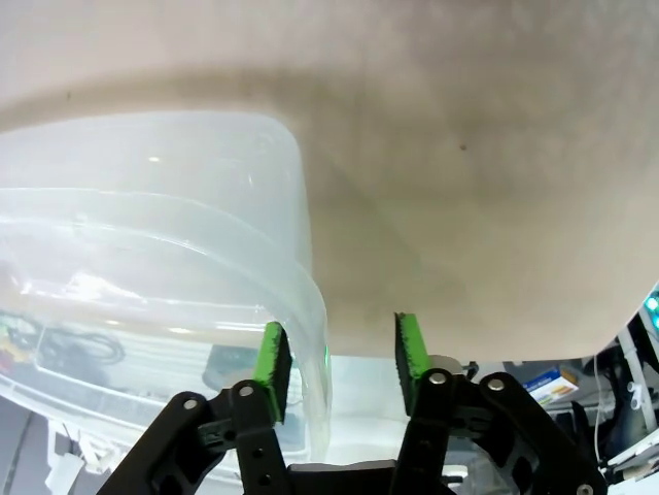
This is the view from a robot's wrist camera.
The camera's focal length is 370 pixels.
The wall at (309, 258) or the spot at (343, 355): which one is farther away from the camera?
The spot at (343, 355).
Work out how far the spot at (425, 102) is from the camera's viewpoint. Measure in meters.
0.139 meters.
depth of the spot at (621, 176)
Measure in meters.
0.147 meters.
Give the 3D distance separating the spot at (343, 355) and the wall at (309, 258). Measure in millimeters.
104 millimeters.
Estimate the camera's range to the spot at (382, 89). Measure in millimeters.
137 millimeters.
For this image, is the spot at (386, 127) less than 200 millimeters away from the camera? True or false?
True.
